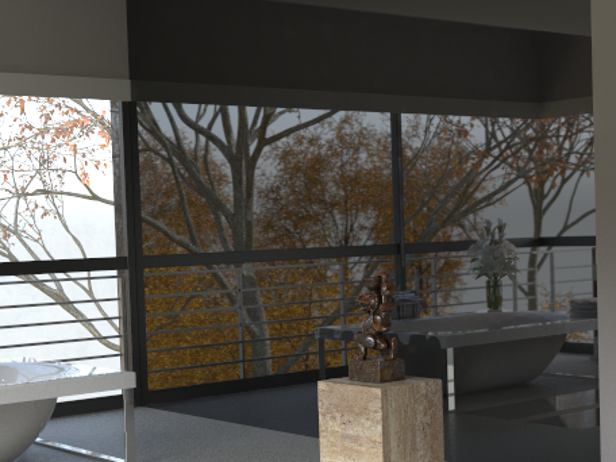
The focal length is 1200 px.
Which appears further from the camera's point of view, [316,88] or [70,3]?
[70,3]

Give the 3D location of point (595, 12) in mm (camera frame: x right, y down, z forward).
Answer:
(1279, -970, 5423)

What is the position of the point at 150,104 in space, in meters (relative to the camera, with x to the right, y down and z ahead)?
(-1.09, -0.87, 8.31)

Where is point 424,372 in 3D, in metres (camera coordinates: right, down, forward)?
(0.62, 0.75, 6.31)

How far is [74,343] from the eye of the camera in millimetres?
10145

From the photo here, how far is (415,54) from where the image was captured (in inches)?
248

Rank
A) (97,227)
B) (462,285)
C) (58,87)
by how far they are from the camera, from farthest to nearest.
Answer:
(97,227) > (58,87) > (462,285)

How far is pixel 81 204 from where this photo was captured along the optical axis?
10.3m

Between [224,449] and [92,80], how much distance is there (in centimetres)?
296

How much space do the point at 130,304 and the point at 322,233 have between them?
7.00 feet

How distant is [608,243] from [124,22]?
14.3 feet

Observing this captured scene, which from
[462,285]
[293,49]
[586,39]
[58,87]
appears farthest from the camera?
[58,87]

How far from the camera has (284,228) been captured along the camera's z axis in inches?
283

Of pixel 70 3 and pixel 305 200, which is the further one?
pixel 70 3

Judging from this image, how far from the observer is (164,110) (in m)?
8.18

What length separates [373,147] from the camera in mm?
6569

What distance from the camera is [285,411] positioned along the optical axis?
23.7ft

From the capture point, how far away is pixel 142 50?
838 centimetres

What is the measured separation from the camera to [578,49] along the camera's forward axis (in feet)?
18.0

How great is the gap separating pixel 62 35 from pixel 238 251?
79.3 inches

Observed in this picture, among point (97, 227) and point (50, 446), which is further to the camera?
point (97, 227)

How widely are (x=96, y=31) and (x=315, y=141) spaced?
2.25m

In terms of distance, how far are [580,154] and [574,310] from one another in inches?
28.0
